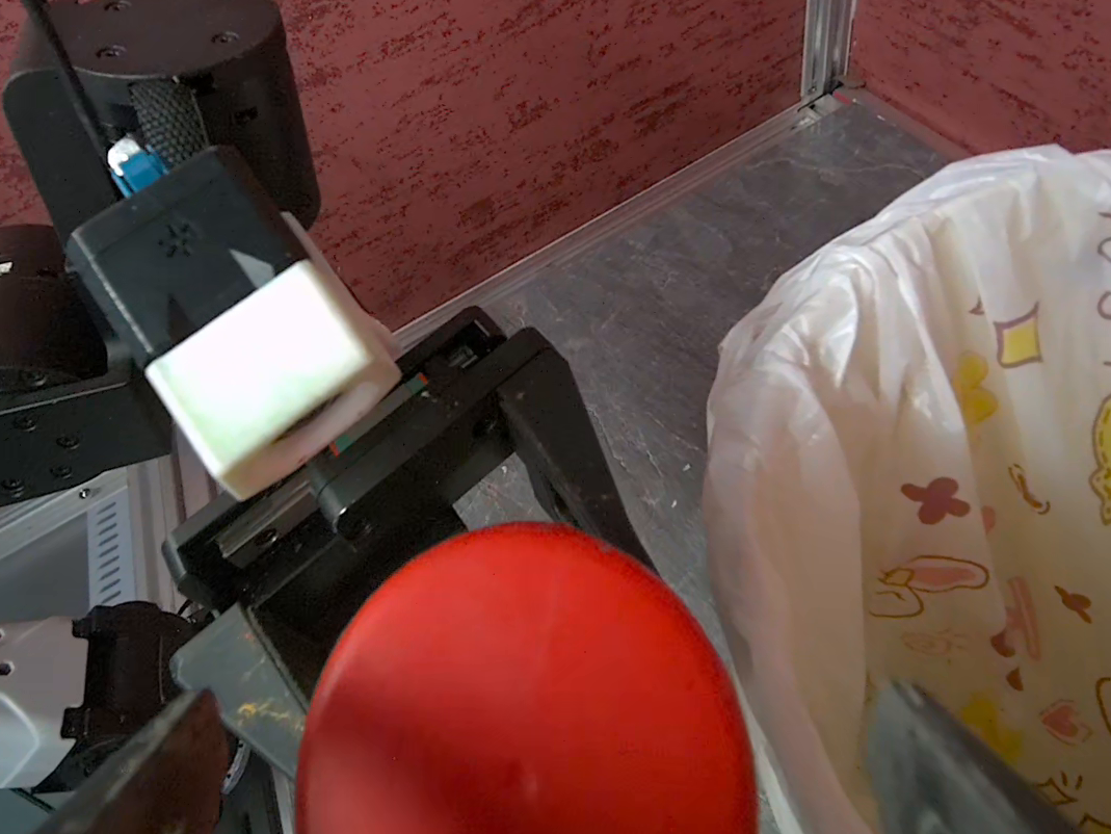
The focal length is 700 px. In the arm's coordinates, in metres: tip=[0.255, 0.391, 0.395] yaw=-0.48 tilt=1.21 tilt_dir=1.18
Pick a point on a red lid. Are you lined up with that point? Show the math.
Red lid: at (528, 761)
Where the gripper would land if lowered straight down: (544, 735)
Offset right in the picture ≈ -0.002 m
Offset up in the picture ≈ -0.002 m
Picture right, in the arm's axes = (cos(yaw), sin(yaw)) = (cos(-0.48), sin(-0.48)) = (0.887, -0.462)
Picture up, in the arm's axes = (-sin(yaw), cos(yaw)) = (0.462, 0.887)
Move = offset right × picture right + offset up × picture up = -0.002 × (0.887, -0.462) + (-0.002) × (0.462, 0.887) = (-0.003, -0.001) m
New position = tip + move = (0.255, 0.391) + (-0.003, -0.001) = (0.252, 0.390) m
Length of the move = √((-0.003)² + (-0.001)²) = 0.003 m
Lined up (within 0.02 m)? 0.003 < 0.02, so yes
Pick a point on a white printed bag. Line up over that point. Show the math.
White printed bag: at (1065, 479)
Where the gripper would land if lowered straight down: (544, 735)
Offset right in the picture ≈ 0.164 m
Offset up in the picture ≈ 0.117 m
Picture right, in the arm's axes = (cos(yaw), sin(yaw)) = (cos(-0.48), sin(-0.48)) = (0.887, -0.462)
Picture up, in the arm's axes = (-sin(yaw), cos(yaw)) = (0.462, 0.887)
Move = offset right × picture right + offset up × picture up = 0.164 × (0.887, -0.462) + 0.117 × (0.462, 0.887) = (0.200, 0.028) m
New position = tip + move = (0.255, 0.391) + (0.200, 0.028) = (0.455, 0.419) m
Length of the move = √(0.200² + 0.028²) = 0.202 m
Lined up before moving (within 0.02 m)? 0.202 ≥ 0.02, so no
